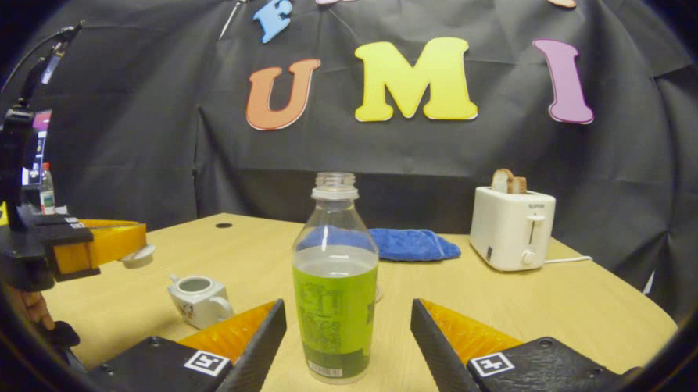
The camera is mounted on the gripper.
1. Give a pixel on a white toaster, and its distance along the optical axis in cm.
(511, 226), 37.8 centimeters
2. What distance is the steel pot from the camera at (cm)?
not in frame
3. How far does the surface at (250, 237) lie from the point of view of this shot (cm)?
62.5
